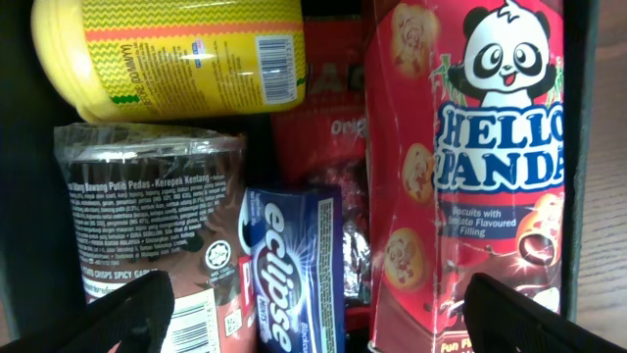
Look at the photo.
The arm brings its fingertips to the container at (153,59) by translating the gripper 0.06 m to the left, 0.06 m up and 0.04 m forward.
